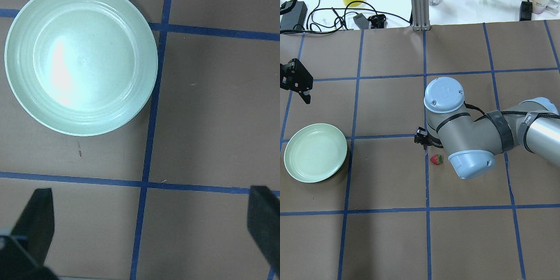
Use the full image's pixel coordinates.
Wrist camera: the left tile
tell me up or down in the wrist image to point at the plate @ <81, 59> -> up
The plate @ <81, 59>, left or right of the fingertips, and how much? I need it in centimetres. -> 8 centimetres to the left
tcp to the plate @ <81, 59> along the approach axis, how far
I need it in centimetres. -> around 30 centimetres
